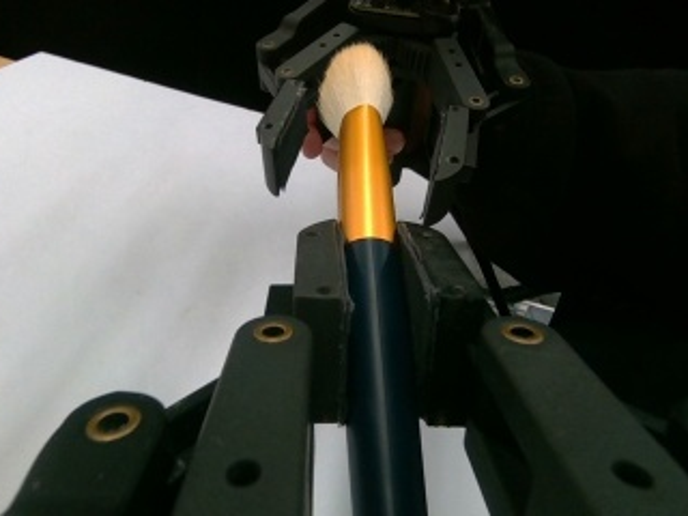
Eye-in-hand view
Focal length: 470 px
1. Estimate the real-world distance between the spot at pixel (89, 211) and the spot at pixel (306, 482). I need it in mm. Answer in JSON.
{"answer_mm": 337}
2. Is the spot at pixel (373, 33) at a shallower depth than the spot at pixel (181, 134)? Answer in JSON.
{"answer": true}
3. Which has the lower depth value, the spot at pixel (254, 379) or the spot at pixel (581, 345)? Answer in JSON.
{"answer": "spot at pixel (254, 379)"}
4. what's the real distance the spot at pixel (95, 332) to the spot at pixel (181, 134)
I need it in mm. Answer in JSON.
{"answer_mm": 248}
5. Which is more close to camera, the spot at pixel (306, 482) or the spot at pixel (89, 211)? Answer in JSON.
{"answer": "spot at pixel (306, 482)"}
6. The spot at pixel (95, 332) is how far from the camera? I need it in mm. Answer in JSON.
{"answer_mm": 254}
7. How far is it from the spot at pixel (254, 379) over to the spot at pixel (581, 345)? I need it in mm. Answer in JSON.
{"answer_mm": 356}
